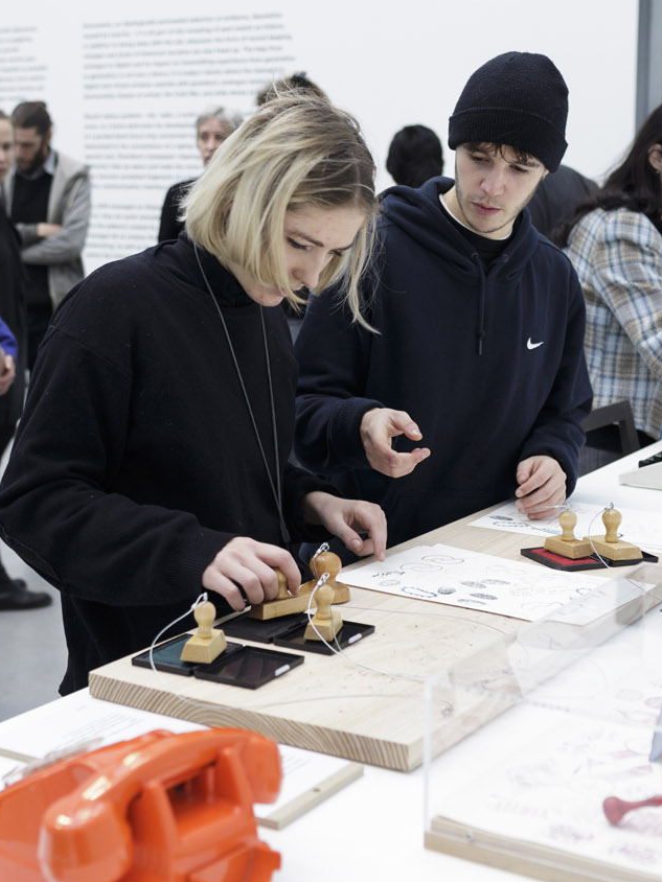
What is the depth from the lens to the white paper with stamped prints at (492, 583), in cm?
162.5
